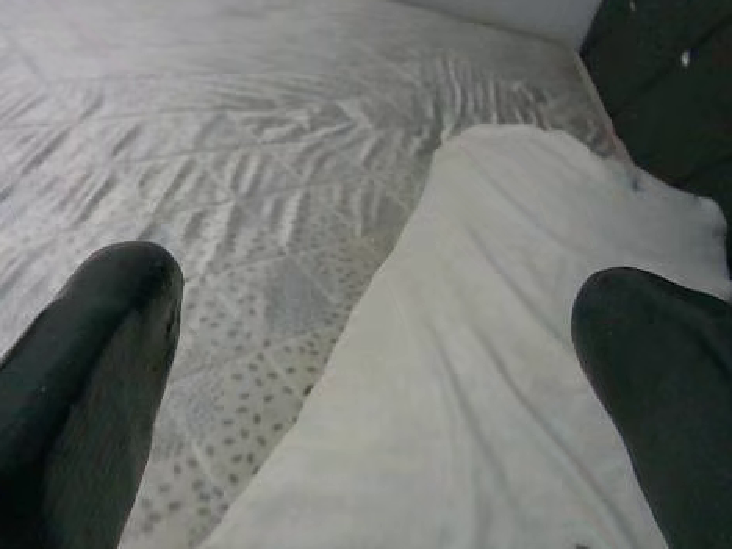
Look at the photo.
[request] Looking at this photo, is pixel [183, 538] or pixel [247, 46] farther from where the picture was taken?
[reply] Pixel [247, 46]
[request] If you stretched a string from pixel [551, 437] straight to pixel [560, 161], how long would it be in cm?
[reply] About 35.5 cm
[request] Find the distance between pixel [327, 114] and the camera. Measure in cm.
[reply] About 91.0 cm
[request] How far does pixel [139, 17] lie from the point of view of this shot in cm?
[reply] About 98.2 cm
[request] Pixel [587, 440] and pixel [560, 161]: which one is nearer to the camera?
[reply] Pixel [587, 440]
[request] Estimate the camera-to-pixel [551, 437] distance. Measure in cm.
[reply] About 37.6 cm
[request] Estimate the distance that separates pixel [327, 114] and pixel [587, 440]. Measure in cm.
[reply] About 64.9 cm
